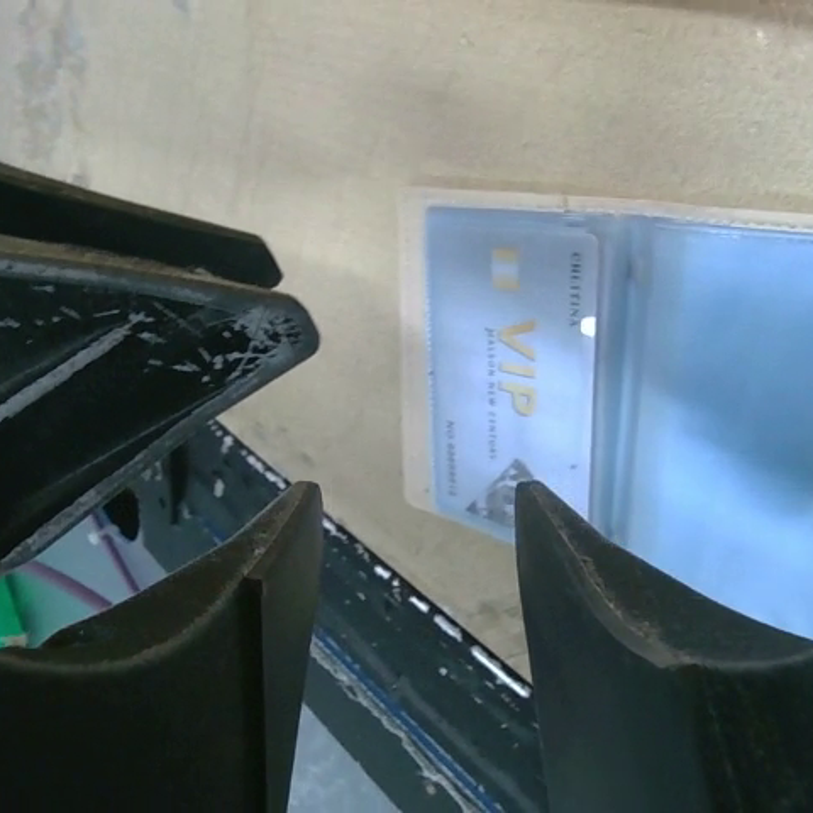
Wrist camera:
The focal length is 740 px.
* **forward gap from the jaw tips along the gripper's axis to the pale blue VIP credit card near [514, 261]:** 73 mm
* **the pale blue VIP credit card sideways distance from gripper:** right 25 mm
